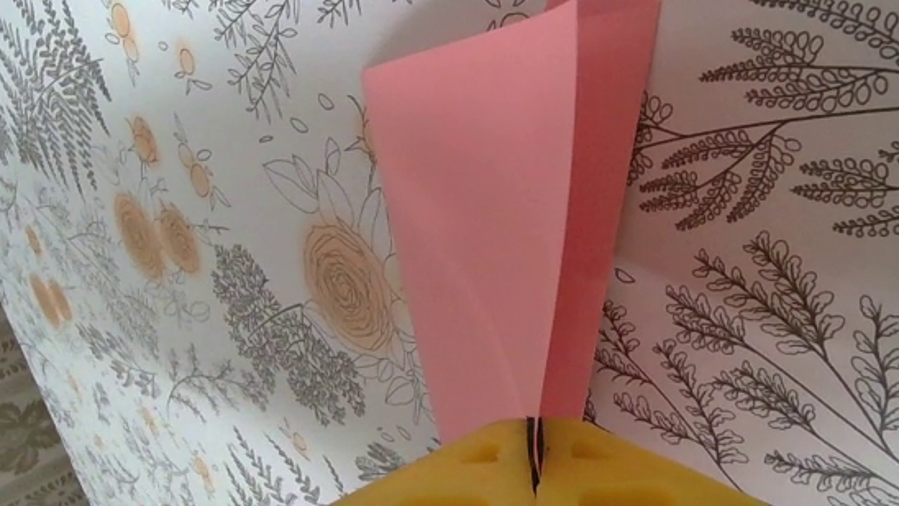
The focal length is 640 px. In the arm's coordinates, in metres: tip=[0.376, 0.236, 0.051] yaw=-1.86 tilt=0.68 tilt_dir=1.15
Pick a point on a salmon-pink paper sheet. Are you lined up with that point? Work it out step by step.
Salmon-pink paper sheet: pixel (506, 125)
Going straight down, the gripper lands at: (659, 337)
Offset right in the picture ≈ -0.033 m
Offset up in the picture ≈ 0.037 m
Picture right, in the arm's axes = (cos(yaw), sin(yaw)) = (cos(-1.86), sin(-1.86)) = (-0.285, -0.958)
Picture up, in the arm's axes = (-sin(yaw), cos(yaw)) = (0.958, -0.285)
Move = offset right × picture right + offset up × picture up = -0.033 × (-0.285, -0.958) + 0.037 × (0.958, -0.285) = (0.045, 0.021) m
New position = tip + move = (0.376, 0.236) + (0.045, 0.021) = (0.421, 0.257) m
Length of the move = √(0.045² + 0.021²) = 0.050 m
Lined up (within 0.02 m)? 0.050 ≥ 0.02, so no
